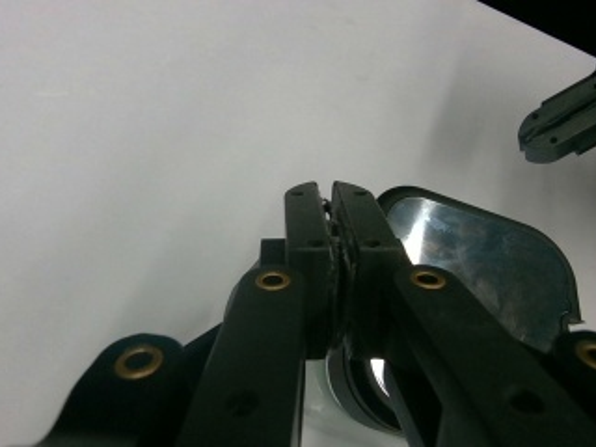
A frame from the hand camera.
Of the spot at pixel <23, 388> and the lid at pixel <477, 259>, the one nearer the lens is the lid at pixel <477, 259>.
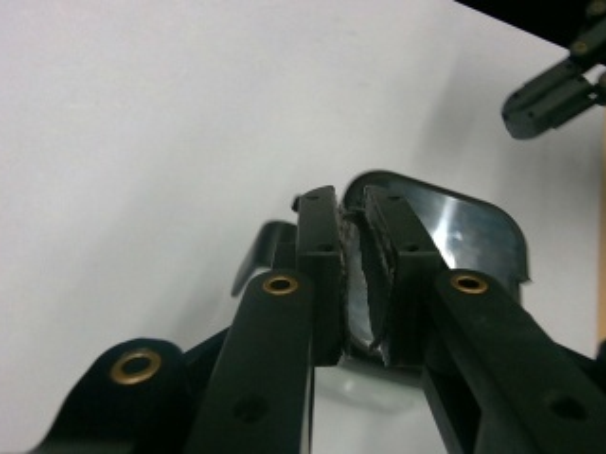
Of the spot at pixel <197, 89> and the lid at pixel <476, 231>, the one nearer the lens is the lid at pixel <476, 231>.
